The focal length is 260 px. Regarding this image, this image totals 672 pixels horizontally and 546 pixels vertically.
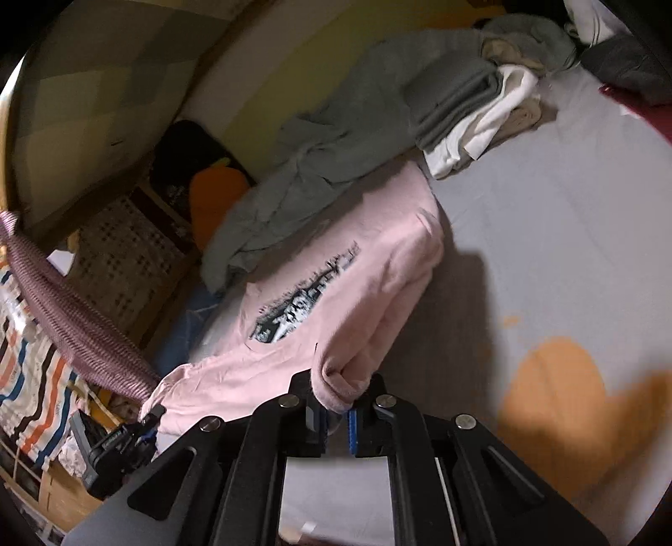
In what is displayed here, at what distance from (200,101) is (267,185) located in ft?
2.401

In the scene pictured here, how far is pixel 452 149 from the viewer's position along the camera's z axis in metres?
0.272

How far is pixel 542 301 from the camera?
12.1cm

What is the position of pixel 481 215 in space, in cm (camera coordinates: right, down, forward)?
(13.6, -6.3, 20.6)

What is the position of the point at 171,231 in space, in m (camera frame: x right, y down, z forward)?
(-0.991, -0.316, 1.313)

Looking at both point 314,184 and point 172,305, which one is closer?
point 314,184

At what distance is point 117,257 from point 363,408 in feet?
4.761

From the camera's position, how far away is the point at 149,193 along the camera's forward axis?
1250mm

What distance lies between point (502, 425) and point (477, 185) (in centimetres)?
23.5

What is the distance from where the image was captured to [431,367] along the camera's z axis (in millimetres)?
160

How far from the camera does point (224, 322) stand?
665 mm

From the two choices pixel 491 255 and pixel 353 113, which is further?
pixel 353 113

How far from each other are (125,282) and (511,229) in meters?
1.432

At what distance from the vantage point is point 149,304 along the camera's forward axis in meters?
1.034

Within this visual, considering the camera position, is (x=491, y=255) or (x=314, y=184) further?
(x=314, y=184)

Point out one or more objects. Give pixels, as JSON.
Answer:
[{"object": "purple knit fabric", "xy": [72, 319]}]

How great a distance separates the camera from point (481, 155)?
260 mm

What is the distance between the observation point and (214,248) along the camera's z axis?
3.093 feet
